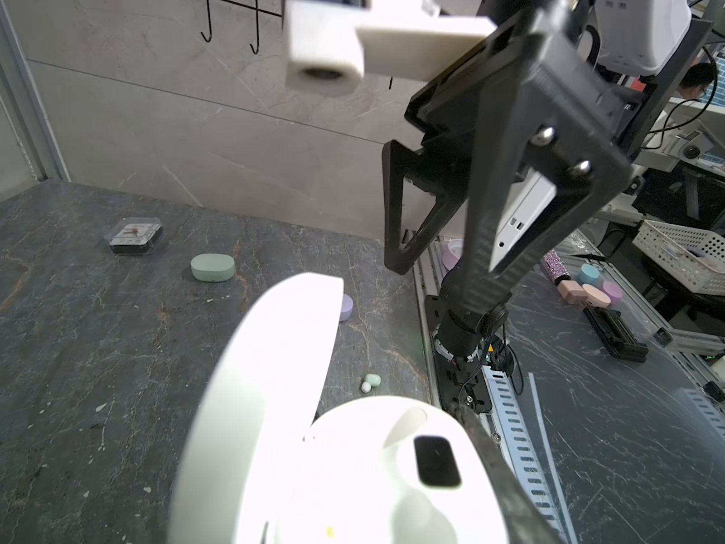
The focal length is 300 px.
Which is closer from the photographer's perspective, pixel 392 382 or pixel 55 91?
pixel 392 382

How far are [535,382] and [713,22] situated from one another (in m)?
0.61

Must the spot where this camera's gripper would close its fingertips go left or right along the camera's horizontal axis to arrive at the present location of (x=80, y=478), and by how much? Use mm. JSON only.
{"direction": "left", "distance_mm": 255}

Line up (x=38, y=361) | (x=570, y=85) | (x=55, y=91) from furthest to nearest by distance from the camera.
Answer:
1. (x=55, y=91)
2. (x=38, y=361)
3. (x=570, y=85)

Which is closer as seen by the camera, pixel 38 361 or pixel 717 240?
pixel 38 361

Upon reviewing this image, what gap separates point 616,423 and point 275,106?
0.75 metres

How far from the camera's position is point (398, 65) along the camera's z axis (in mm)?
133

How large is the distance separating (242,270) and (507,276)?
19.06 inches

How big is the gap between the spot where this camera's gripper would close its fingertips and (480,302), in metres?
0.06

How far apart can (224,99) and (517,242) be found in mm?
623

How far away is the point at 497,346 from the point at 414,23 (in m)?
0.48

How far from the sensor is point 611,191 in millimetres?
110

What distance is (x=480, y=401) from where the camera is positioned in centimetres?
40.6

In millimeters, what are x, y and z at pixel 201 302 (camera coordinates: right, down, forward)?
(-230, 40, 468)

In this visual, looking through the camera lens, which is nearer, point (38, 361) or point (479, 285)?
point (479, 285)

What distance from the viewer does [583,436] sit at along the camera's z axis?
39.9 centimetres

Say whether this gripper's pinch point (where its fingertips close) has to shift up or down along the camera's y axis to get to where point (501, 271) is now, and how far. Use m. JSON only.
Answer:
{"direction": "up", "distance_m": 0.047}

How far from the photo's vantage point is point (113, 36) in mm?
529

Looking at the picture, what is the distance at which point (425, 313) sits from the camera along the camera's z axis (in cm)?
52.3

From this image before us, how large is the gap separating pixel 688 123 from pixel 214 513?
2.969 ft

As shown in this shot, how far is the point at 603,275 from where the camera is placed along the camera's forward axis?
0.73 meters

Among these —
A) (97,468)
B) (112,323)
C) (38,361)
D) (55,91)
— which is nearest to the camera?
(97,468)

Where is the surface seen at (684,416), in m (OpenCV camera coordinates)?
(0.517, 0.216, 0.448)

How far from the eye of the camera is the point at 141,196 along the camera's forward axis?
0.63 metres

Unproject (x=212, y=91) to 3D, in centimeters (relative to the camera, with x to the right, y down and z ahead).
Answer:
(-27.0, -30.9, 56.9)

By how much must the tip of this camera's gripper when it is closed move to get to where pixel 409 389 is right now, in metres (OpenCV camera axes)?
(0.058, 0.101, 0.319)

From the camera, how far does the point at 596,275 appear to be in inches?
26.17
